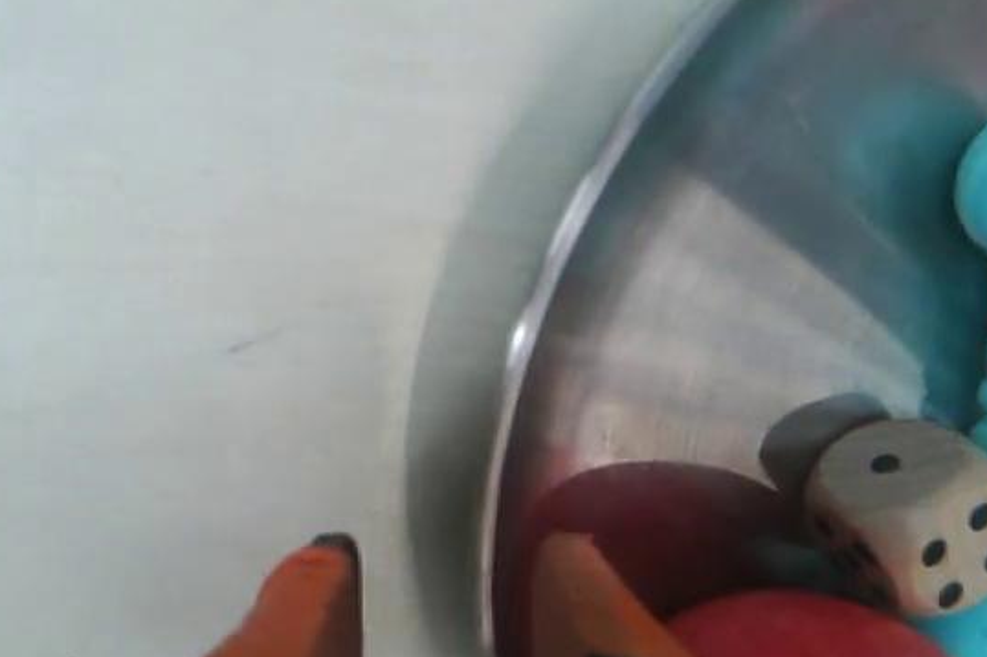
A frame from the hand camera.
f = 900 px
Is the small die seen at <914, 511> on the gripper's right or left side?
right

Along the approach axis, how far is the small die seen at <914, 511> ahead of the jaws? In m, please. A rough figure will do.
about 0.03 m

